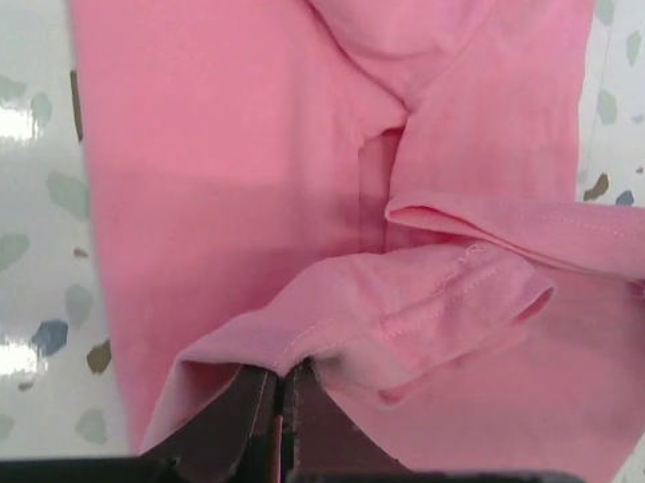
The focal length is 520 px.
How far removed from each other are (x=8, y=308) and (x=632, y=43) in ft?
1.051

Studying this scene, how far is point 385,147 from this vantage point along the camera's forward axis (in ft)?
0.752

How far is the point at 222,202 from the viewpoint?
0.208 m

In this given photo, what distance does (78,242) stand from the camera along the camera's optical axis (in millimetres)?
195

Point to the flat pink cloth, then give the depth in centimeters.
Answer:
(251, 146), 21.0 centimeters

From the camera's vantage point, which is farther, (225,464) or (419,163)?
(419,163)

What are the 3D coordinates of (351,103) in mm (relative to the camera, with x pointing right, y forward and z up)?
(12, 220, 57)

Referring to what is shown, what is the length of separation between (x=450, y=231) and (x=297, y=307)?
2.67 inches

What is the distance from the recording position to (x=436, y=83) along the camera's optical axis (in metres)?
0.222

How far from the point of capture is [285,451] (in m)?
0.077

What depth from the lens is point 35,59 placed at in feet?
0.603

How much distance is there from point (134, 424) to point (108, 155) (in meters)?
0.108

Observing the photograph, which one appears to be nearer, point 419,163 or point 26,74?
point 26,74

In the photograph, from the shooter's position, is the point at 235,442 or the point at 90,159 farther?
the point at 90,159

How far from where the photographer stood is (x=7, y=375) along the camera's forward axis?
0.625 feet

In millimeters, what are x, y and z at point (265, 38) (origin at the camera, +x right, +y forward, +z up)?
(-23, 209, 80)

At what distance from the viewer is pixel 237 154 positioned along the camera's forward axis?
208mm

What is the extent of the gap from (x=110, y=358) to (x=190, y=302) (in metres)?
0.039
